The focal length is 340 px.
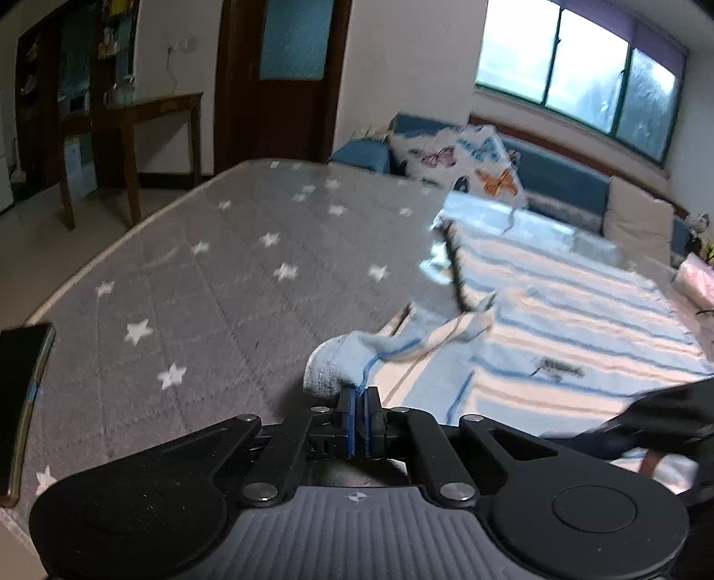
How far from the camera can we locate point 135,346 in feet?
0.675

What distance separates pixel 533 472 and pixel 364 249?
0.319 meters

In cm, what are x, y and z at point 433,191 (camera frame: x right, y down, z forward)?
(14.0, -18.2, 58.9)

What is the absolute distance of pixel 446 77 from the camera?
1.652 metres

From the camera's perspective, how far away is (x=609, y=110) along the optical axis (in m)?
1.932

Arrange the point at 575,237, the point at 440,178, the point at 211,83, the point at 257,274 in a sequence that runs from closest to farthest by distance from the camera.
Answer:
the point at 257,274 < the point at 575,237 < the point at 440,178 < the point at 211,83

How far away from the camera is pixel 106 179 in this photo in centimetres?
230.8

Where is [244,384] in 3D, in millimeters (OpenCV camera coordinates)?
(-71, 59, 197)

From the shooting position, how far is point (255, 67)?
1.971 m

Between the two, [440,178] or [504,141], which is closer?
[440,178]

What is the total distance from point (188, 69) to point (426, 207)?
2.311m

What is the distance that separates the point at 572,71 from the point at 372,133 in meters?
1.916

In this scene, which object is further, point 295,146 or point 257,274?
point 295,146

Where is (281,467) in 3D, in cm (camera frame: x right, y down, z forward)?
(-1.8, 4.1, 7.0)

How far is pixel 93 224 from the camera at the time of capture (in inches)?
70.28

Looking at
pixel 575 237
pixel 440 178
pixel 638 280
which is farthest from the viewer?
pixel 440 178

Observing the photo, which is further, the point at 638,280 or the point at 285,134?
the point at 285,134

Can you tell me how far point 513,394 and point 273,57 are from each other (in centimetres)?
261.5

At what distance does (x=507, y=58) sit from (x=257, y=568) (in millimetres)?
2957

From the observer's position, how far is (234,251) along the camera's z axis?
0.328 meters

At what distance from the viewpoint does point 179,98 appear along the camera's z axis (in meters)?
1.661

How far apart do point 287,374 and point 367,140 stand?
158.1cm

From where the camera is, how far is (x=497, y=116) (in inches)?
82.25
